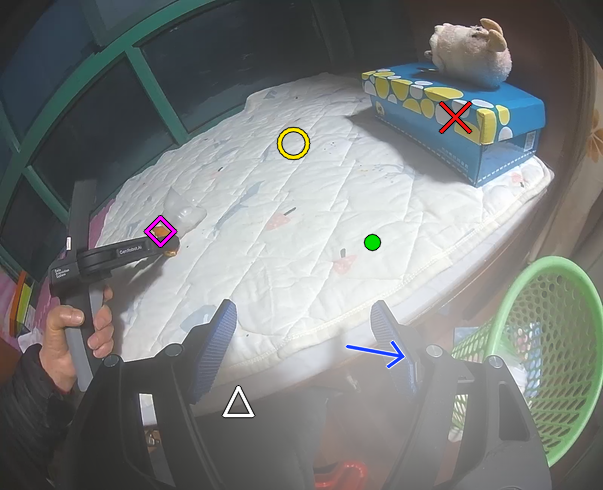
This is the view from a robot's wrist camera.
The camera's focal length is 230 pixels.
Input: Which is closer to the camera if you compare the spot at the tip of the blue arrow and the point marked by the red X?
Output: The spot at the tip of the blue arrow.
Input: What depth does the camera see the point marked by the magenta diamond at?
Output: 263 millimetres.
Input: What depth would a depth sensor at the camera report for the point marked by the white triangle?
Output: 150 millimetres.
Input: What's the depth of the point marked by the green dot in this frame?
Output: 194 millimetres.
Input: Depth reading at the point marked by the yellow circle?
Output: 356 millimetres.
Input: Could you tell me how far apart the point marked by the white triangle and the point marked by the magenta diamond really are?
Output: 227 millimetres.
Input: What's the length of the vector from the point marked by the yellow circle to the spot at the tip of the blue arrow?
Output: 353 millimetres.
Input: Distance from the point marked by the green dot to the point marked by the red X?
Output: 145 millimetres.
